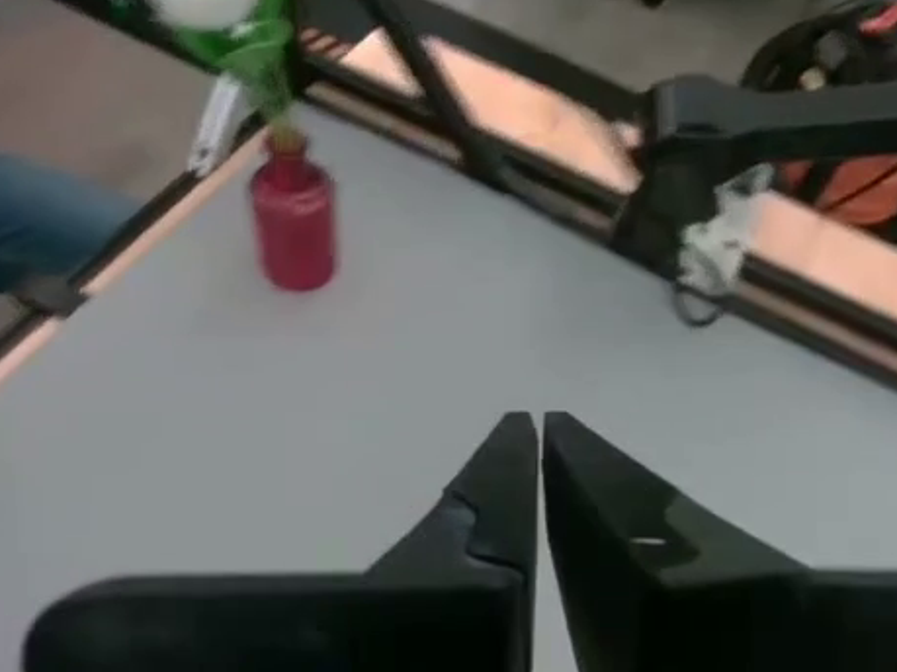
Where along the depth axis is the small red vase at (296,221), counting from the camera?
43.0 centimetres
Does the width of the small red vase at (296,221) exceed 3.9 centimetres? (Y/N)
Y
